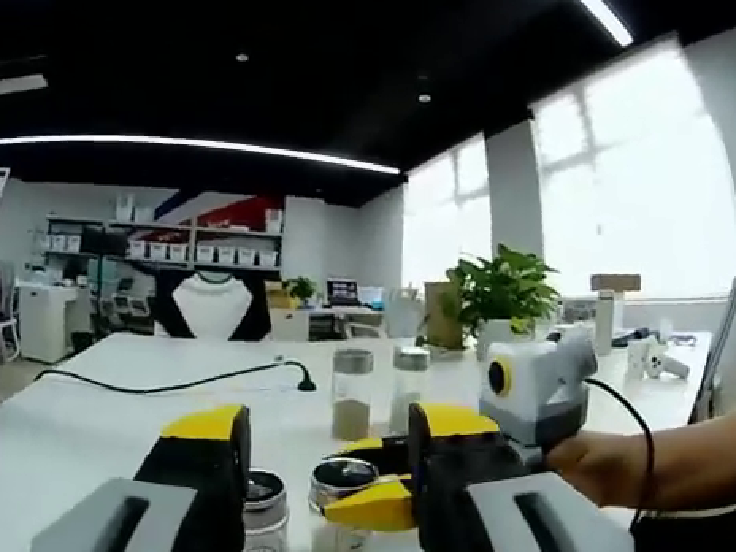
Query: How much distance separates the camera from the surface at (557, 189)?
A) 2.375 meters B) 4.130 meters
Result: A
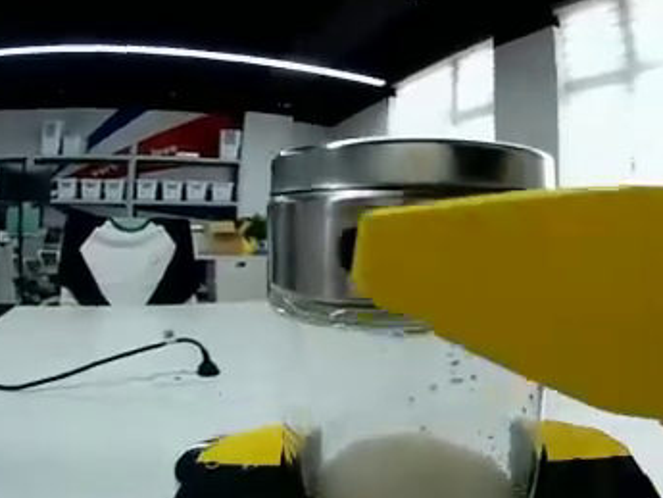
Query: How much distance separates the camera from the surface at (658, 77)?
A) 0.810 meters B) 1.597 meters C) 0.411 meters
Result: B
